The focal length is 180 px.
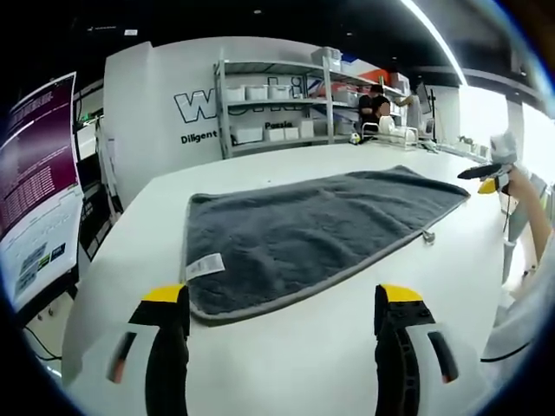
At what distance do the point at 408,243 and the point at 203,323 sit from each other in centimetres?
29.1

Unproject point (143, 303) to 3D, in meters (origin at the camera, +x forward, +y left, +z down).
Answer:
(0.072, 0.078, 0.055)

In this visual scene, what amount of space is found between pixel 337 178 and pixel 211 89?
2.58 m

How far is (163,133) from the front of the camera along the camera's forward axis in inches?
79.32

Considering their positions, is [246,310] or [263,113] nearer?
[246,310]

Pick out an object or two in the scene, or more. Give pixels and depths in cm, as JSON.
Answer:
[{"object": "white label", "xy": [205, 266], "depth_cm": 21.5}, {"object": "white table", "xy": [347, 347], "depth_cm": 11.7}, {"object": "dark grey towel", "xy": [321, 230], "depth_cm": 27.4}]

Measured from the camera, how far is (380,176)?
1.573ft

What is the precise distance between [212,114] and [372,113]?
7.229 ft

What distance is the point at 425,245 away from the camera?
21.4 cm

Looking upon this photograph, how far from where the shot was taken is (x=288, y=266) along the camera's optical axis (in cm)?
21.3

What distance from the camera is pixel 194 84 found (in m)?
1.98

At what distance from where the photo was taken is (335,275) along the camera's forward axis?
194 millimetres

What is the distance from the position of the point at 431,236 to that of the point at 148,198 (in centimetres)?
79.4

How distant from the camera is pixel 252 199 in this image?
15.22 inches

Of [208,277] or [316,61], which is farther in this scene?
[316,61]

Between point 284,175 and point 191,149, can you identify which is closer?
point 284,175

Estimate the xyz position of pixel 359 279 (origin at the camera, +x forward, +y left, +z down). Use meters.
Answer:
(0.187, -0.091, 0.083)

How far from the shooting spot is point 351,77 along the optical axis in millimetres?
2495
